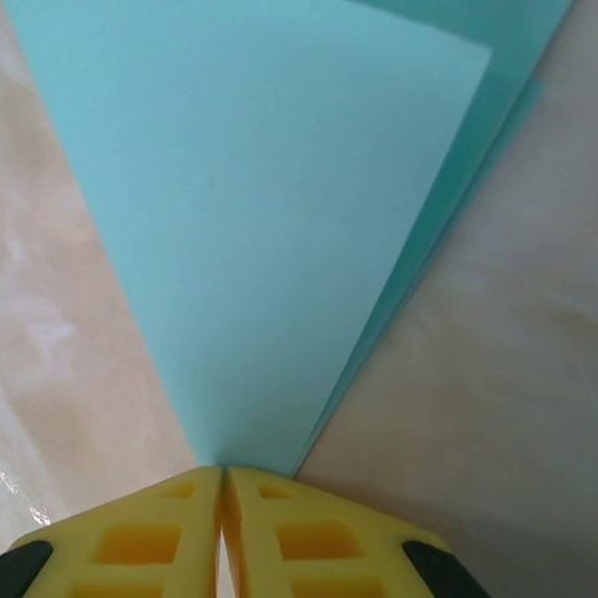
the paper at 257,146 alignment move from the gripper's centerline (centimetres; count left and up as positive):
(+0, +6)
end effector approach offset of the paper at 257,146 (centimetres):
1
